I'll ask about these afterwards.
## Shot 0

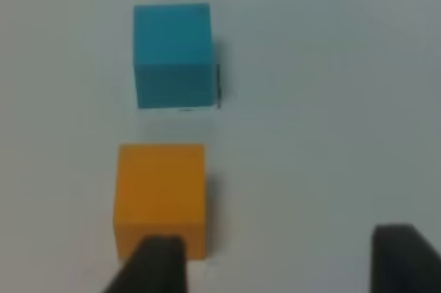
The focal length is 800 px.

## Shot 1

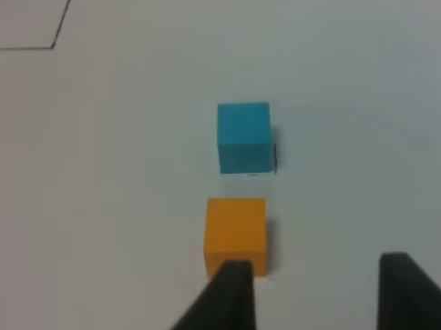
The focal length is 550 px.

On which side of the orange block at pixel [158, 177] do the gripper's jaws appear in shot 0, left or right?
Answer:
right
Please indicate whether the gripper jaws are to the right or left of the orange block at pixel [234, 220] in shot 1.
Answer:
right
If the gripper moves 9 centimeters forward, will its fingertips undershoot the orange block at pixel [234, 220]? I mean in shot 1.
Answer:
yes
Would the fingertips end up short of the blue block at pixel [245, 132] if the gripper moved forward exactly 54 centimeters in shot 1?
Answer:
no
